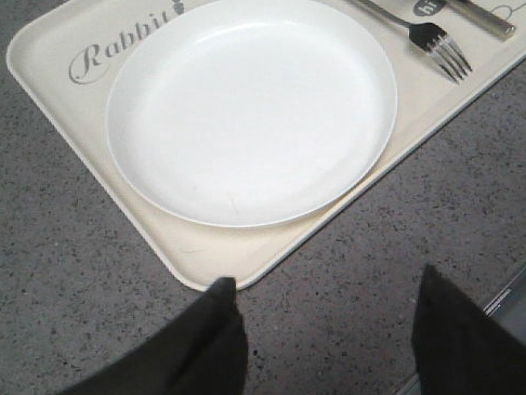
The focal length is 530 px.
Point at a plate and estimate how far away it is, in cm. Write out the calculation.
Location: (252, 109)
Endpoints: (106, 110), (396, 110)
Apparent size = 396 − 106 = 290 px
Real size ≈ 18.4 cm
Depth = focal length × real size / apparent size = 530 × 18.4 / 290 = 33.6 cm
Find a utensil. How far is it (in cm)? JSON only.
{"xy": [431, 38], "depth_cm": 35.7}
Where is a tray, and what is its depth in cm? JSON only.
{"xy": [65, 57], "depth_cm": 38.5}
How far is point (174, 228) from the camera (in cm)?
31.5
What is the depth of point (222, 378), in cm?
9.7
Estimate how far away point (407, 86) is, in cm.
35.9
